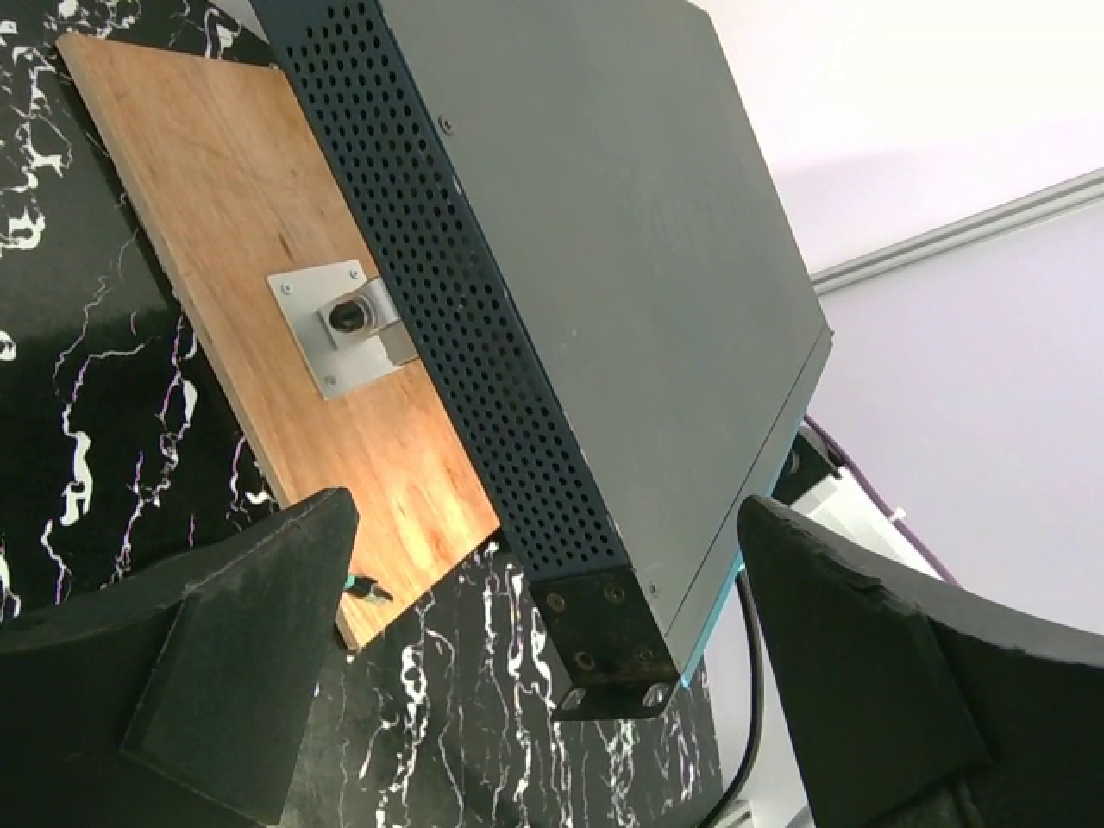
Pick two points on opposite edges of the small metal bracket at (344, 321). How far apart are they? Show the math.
Physical span ≈ 9.8 cm
Endpoints: (319, 268), (372, 380)
Apparent span = sqrt((372 - 319)^2 + (380 - 268)^2) = 124 px
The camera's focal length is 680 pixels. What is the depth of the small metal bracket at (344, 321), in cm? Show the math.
Depth = focal length * physical span / apparent span = 680 * 9.8 / 124 = 53.7 cm
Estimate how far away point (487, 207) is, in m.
0.20
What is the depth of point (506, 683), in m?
0.61
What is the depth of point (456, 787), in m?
0.53
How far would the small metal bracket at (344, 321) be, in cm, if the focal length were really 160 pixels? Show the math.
Depth = focal length * physical span / apparent span = 160 * 9.8 / 124 = 12.6 cm
